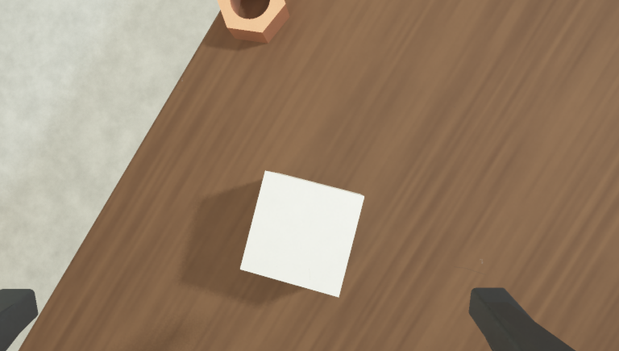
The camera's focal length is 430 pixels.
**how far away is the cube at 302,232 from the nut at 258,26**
Approx. 107 mm.

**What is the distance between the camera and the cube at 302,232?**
Approx. 186 mm.

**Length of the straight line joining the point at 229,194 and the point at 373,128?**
Approx. 85 mm.

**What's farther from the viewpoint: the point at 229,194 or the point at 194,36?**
The point at 194,36.

